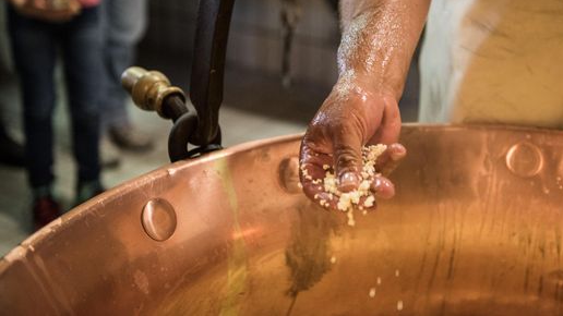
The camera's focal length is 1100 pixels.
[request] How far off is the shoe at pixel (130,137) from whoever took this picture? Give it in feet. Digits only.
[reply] 16.3
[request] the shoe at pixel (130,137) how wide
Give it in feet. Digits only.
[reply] 0.4
